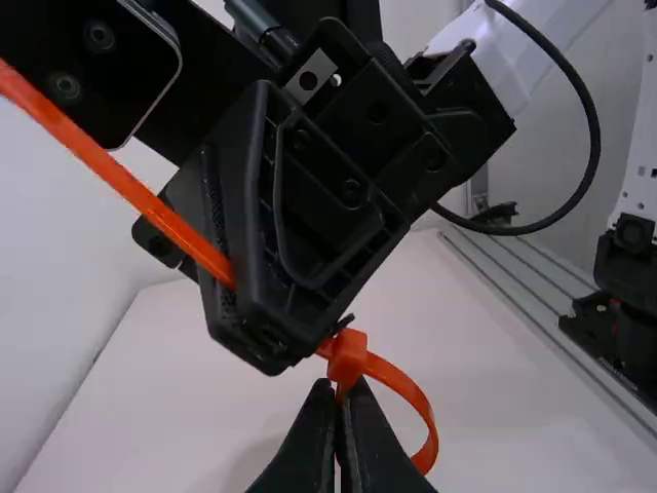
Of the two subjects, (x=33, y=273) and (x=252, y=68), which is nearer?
(x=252, y=68)

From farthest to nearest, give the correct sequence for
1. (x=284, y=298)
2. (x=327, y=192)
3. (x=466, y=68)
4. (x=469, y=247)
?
(x=469, y=247) → (x=466, y=68) → (x=327, y=192) → (x=284, y=298)

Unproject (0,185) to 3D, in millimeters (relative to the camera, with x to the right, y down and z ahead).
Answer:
(-476, -92, 561)

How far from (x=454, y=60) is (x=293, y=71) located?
116mm

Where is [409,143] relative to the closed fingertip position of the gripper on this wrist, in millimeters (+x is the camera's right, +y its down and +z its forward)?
(24, -71, 42)

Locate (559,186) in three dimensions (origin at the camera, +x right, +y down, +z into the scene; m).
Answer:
(0.511, -0.147, 0.914)

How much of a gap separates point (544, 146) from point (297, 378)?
2.402ft

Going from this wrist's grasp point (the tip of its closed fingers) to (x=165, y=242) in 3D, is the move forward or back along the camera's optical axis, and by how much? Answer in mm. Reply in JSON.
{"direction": "forward", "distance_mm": 44}

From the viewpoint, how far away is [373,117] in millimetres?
139

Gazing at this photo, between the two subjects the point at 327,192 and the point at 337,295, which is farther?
the point at 327,192

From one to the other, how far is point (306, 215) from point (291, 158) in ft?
0.056

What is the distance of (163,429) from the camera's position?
499mm

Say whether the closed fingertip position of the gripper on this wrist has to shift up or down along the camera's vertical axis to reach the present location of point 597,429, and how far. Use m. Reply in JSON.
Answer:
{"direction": "down", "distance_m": 0.148}

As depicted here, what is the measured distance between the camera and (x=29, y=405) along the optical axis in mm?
523

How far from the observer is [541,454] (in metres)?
0.391

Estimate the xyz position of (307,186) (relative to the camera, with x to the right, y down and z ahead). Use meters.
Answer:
(-0.009, -0.019, 0.117)

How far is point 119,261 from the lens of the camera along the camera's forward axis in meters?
0.851

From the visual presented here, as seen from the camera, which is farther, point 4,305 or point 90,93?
point 4,305

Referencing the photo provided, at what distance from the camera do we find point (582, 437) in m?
0.400

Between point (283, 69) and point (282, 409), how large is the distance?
1.470ft

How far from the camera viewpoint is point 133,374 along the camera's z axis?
2.010 feet

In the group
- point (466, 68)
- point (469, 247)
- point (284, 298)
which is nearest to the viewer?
point (284, 298)

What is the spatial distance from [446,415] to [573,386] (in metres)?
0.152

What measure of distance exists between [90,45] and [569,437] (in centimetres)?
48.8

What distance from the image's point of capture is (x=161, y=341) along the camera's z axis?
683 millimetres

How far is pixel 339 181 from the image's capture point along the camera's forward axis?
125 mm

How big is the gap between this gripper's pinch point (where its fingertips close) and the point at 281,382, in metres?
0.478
